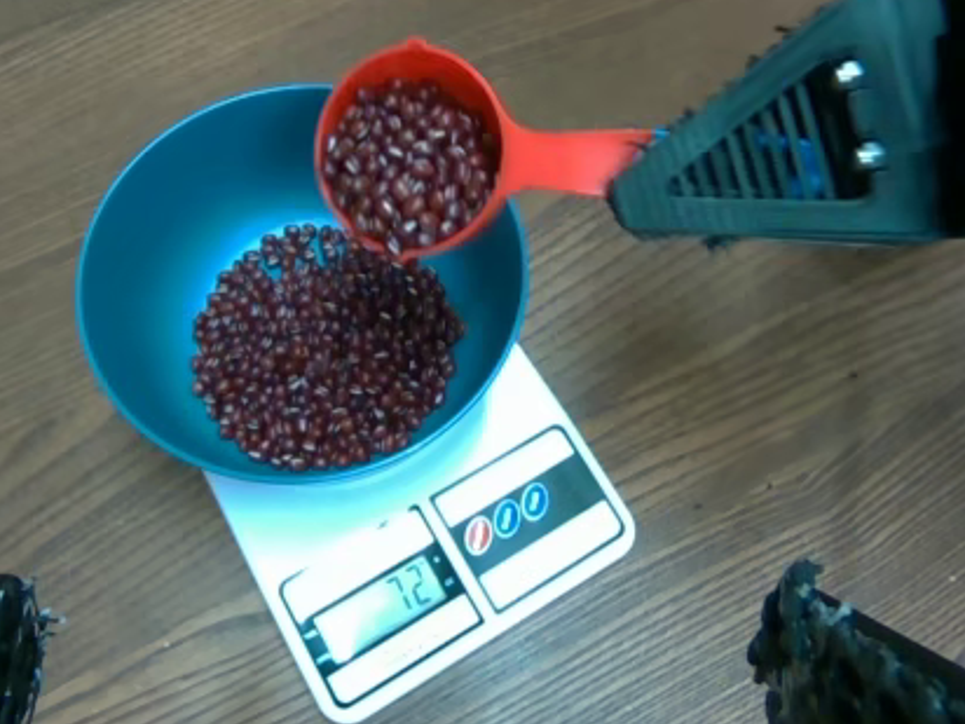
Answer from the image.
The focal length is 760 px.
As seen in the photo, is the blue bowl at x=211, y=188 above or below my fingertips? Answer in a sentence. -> The blue bowl at x=211, y=188 appears above the fingertips in the photo.
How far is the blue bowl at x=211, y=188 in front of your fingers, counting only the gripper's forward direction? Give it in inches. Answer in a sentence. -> Along where the gripper points, the separation between its tips and the blue bowl at x=211, y=188 is 10.2 inches.
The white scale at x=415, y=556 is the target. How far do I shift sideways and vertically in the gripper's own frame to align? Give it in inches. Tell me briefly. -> The gripper should go 0.1 inches right and 5.8 inches down.
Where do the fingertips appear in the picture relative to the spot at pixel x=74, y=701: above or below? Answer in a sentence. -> In the picture, the fingertips are above the spot at pixel x=74, y=701.
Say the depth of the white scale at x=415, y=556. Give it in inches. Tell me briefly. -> The depth of the white scale at x=415, y=556 is 12.6 inches.
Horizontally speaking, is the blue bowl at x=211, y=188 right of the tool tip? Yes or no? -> no
